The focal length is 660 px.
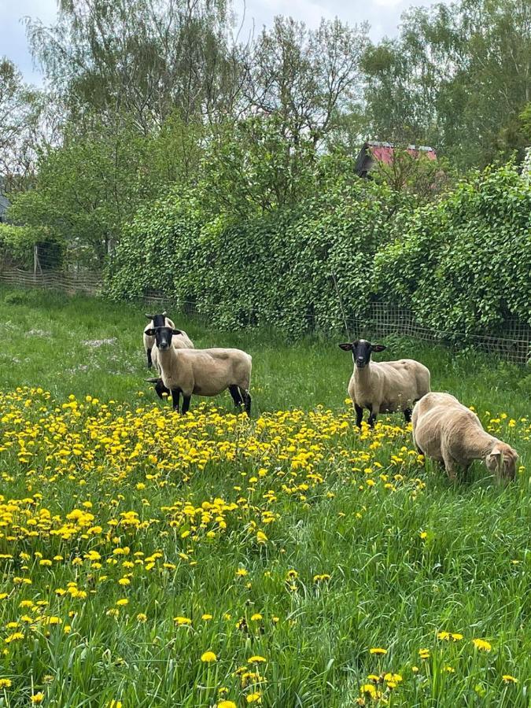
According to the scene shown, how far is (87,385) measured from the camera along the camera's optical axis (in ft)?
35.4

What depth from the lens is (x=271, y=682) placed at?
2.87 meters

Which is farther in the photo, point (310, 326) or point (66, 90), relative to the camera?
point (66, 90)

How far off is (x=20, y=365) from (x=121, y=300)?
10.1 metres

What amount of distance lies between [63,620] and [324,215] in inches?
554

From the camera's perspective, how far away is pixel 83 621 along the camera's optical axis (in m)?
3.23

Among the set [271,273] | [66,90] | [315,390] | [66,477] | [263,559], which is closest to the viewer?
[263,559]

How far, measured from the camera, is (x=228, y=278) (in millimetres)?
18375

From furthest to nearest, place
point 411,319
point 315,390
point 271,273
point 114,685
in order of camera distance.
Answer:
point 271,273
point 411,319
point 315,390
point 114,685

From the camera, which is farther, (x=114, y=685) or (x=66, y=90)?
(x=66, y=90)

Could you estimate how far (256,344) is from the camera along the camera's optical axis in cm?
1639

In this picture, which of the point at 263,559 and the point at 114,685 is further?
the point at 263,559

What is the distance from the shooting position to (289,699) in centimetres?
283

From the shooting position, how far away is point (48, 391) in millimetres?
10281

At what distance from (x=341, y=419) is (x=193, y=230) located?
493 inches

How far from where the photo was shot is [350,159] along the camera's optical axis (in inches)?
703

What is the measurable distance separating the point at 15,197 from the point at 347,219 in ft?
51.8

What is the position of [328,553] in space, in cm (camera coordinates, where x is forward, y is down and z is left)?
(441, 134, -42)

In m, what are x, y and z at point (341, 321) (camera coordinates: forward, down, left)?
(15.18, -0.76, -1.77)

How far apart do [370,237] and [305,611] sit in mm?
12476

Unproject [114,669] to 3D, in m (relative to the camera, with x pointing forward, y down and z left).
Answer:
(2.90, 1.39, 0.67)

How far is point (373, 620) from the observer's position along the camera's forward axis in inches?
139

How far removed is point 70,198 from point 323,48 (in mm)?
19868
